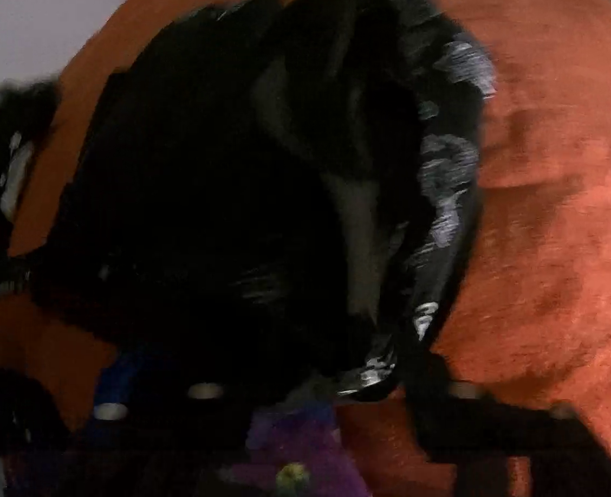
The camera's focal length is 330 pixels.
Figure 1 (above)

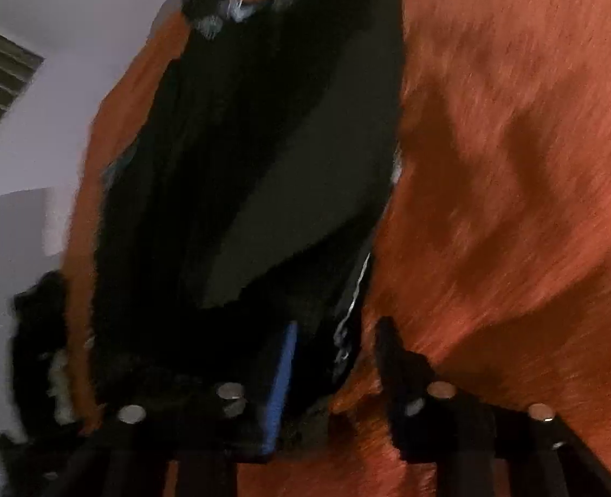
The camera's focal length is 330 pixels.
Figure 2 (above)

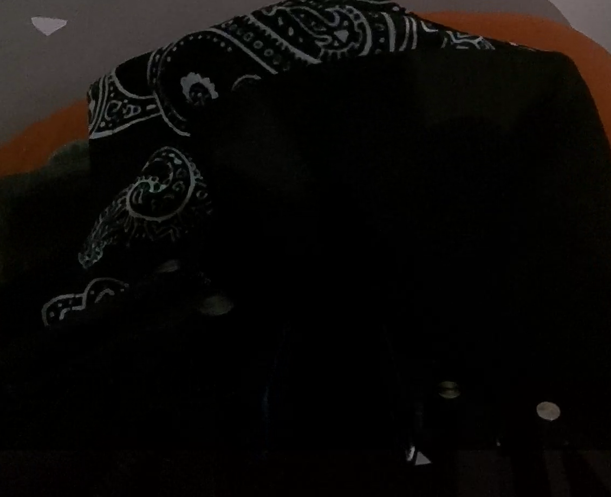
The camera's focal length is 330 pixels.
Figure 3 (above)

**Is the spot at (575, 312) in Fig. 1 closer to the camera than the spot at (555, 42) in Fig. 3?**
Yes

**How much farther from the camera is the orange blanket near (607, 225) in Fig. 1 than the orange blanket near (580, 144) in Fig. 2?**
4.5 centimetres

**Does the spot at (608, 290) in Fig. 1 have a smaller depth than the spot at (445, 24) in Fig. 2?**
Yes

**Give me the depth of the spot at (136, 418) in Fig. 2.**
7.3 centimetres

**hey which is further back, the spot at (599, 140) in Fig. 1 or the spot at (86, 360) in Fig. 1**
The spot at (86, 360) in Fig. 1

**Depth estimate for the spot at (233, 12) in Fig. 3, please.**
35.4 centimetres

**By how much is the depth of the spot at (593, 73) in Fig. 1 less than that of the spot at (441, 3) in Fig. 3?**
14.4 centimetres

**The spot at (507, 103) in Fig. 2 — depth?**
11.1 centimetres

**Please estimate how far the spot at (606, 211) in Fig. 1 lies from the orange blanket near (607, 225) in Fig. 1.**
1.0 centimetres

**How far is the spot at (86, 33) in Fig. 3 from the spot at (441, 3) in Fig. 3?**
52.3 centimetres

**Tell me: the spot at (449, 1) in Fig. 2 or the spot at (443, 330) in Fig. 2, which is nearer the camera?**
The spot at (443, 330) in Fig. 2

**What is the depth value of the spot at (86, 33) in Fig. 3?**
35.3 centimetres

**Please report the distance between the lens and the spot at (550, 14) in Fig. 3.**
28.5 centimetres

